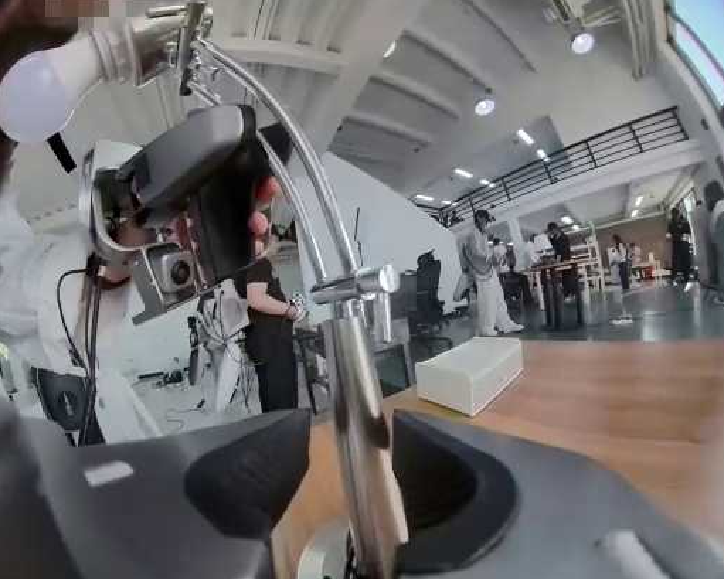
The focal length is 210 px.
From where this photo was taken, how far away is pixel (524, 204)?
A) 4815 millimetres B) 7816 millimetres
A)

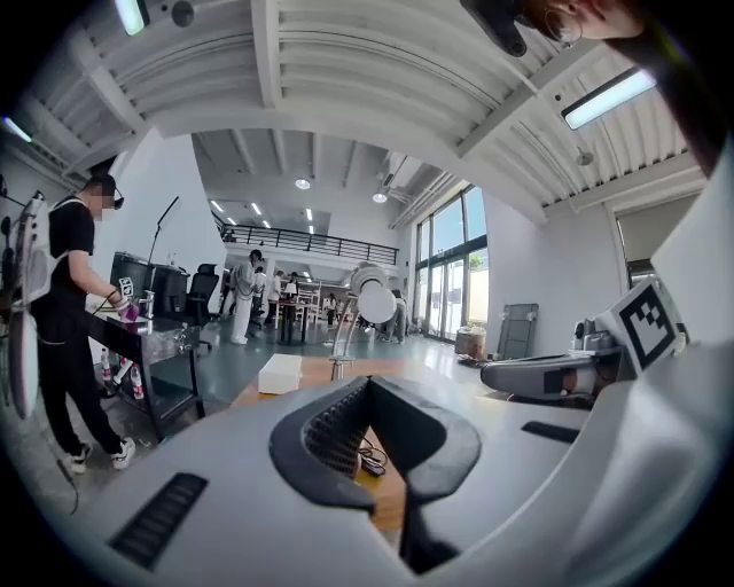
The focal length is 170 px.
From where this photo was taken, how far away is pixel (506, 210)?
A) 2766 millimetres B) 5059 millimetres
A)

